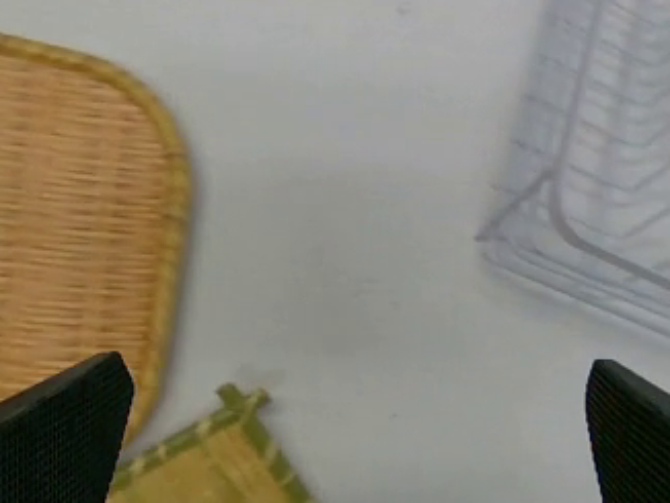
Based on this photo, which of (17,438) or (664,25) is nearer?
(17,438)

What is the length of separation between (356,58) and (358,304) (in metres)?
0.14

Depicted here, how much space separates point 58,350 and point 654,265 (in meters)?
0.34

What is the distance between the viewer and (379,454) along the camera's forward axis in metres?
0.40

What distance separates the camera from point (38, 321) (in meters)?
0.36

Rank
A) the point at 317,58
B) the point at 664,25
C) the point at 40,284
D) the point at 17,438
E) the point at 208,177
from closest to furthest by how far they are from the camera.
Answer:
1. the point at 17,438
2. the point at 40,284
3. the point at 208,177
4. the point at 317,58
5. the point at 664,25

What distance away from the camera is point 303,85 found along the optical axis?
43.2 centimetres

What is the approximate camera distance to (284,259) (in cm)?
40.6

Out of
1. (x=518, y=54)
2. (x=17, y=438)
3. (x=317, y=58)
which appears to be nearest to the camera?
(x=17, y=438)

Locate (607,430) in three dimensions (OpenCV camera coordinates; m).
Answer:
(0.046, 0.030, 0.131)

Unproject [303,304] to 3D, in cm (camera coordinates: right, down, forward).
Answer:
(-1.5, 2.7, 40.3)

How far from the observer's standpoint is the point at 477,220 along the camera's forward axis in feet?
1.46

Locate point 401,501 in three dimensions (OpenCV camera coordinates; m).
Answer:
(0.033, 0.124, 0.393)

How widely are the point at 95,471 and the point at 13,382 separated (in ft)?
0.77

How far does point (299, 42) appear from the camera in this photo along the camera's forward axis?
437 millimetres

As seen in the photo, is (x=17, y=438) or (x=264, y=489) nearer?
(x=17, y=438)

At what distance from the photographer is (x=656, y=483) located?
106mm

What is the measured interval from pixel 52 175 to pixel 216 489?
16.3 cm

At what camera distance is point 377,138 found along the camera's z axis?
1.434ft

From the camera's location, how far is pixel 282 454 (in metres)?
0.38

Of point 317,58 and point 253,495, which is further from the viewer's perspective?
point 317,58

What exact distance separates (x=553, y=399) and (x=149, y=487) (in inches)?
8.50

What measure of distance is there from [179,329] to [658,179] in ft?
1.00
